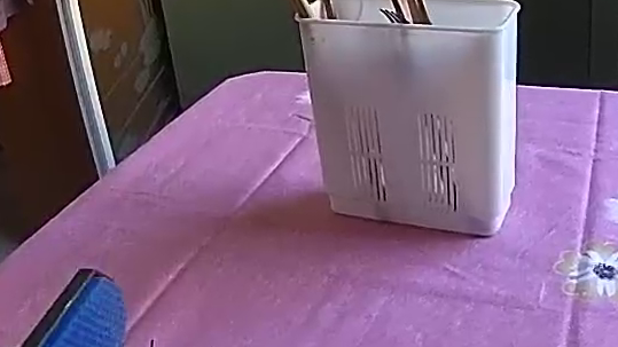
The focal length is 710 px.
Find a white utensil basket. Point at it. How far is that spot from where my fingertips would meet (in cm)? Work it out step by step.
Where the fingertips would meet: at (407, 281), depth ≈ 12.9 cm
White utensil basket: at (411, 102), depth ≈ 46.6 cm
Forward = object depth - fingertip depth = 46.6 - 12.9 = 33.7 cm
Right of the fingertips ≈ 0.5 cm
Down from the fingertips ≈ -2.6 cm
Total distance = √(forward² + right² + down²) = √(33.7² + 0.5² + (-2.6)²) = 33.8 cm
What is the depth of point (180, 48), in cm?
206.3
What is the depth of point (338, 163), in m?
0.51
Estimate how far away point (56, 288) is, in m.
0.46
